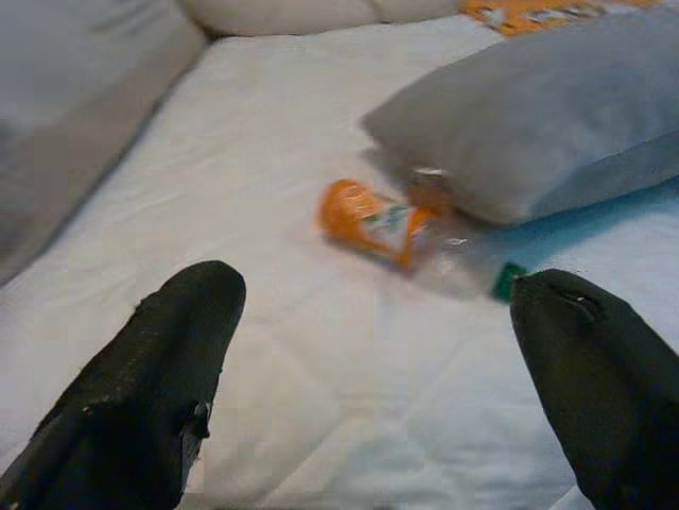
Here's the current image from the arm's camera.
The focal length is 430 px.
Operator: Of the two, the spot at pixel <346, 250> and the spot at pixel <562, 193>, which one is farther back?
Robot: When the spot at pixel <346, 250> and the spot at pixel <562, 193> are compared by camera distance, the farther is the spot at pixel <346, 250>.
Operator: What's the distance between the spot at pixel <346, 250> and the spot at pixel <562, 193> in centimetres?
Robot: The spot at pixel <346, 250> and the spot at pixel <562, 193> sit about 18.6 cm from each other.
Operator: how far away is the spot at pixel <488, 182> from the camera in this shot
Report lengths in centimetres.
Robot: The spot at pixel <488, 182> is at a depth of 31.0 cm.
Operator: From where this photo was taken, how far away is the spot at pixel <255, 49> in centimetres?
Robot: The spot at pixel <255, 49> has a depth from the camera of 96.0 cm.
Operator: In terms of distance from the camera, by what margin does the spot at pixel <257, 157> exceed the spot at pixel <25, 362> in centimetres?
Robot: The offset in depth of the spot at pixel <257, 157> relative to the spot at pixel <25, 362> is 23.5 cm.
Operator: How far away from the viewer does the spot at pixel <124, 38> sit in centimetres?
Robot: Seen from the camera, the spot at pixel <124, 38> lies at a depth of 64.6 cm.
